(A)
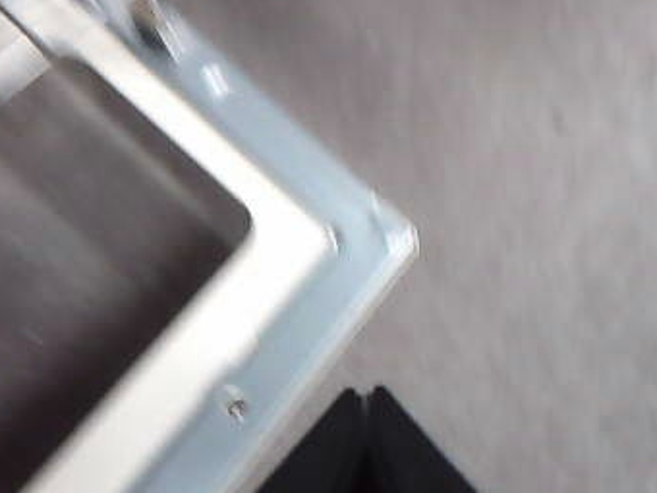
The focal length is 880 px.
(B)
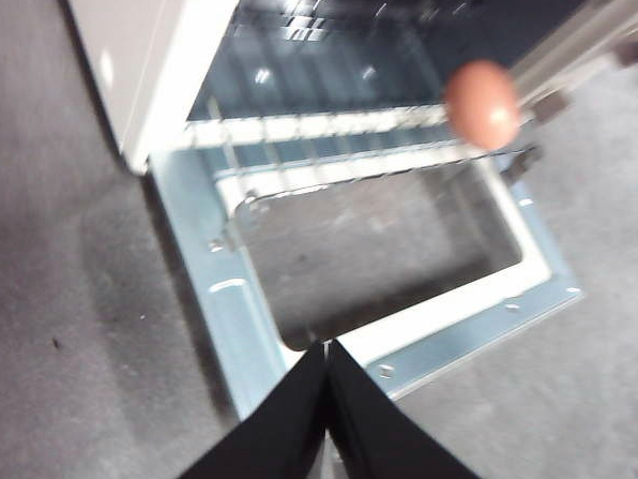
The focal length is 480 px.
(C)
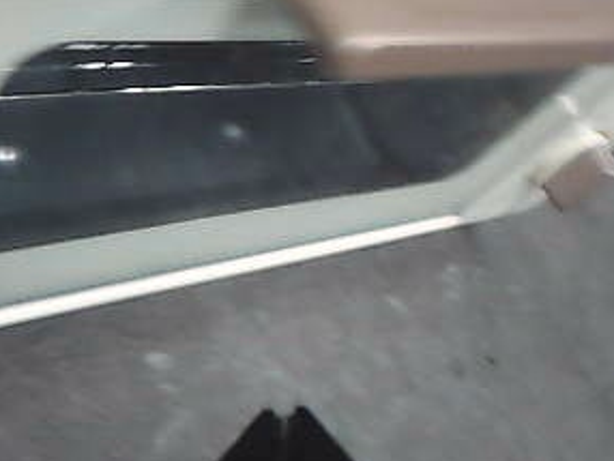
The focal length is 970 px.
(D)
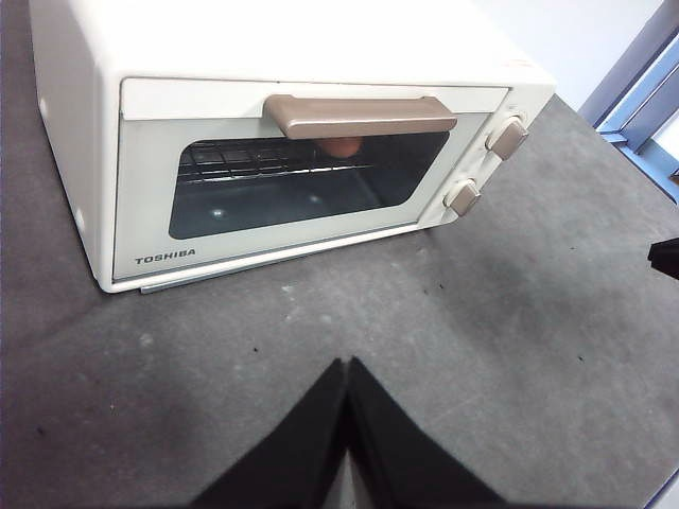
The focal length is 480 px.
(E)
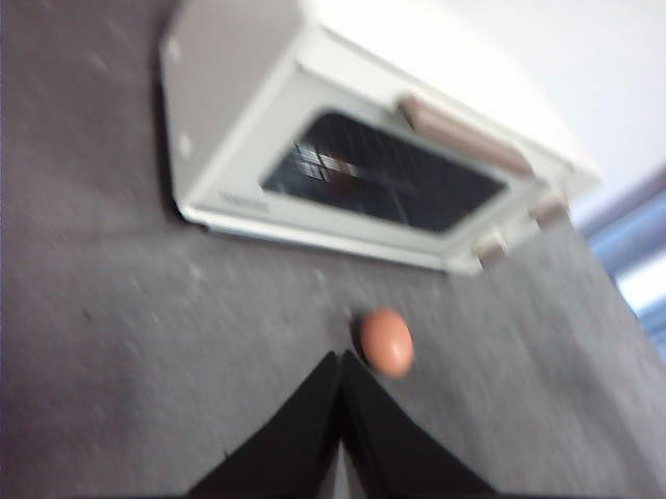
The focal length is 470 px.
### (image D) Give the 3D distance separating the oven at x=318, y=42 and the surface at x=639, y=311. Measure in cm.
Approx. 54.4 cm.

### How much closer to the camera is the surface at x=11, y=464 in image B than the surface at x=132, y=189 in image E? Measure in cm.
15.7 cm.

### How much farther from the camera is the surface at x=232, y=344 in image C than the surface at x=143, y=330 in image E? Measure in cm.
6.8 cm.

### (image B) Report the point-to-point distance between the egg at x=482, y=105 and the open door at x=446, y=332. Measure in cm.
Approx. 15.3 cm.

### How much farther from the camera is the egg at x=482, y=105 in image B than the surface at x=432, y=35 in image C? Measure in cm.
13.3 cm.

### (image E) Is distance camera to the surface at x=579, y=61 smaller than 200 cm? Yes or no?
Yes.

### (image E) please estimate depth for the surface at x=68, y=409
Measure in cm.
Approx. 25.6 cm.

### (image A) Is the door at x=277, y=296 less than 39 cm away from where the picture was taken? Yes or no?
Yes.

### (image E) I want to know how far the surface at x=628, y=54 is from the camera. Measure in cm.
Approx. 115.0 cm.

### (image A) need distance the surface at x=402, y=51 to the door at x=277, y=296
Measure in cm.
Approx. 15.4 cm.

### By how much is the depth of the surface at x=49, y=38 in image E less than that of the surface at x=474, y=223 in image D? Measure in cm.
20.0 cm.

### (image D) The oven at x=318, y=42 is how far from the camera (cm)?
Approx. 29.5 cm.

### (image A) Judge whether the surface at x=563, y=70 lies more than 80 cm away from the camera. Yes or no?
No.

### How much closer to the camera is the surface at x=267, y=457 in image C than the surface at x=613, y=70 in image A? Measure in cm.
32.3 cm.

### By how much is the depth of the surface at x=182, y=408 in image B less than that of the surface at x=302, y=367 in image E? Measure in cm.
11.7 cm.

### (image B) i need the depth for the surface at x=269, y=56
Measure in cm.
Approx. 35.1 cm.

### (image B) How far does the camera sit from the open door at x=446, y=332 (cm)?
Approx. 30.4 cm.

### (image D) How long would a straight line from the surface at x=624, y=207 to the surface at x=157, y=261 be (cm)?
Approx. 74.9 cm.

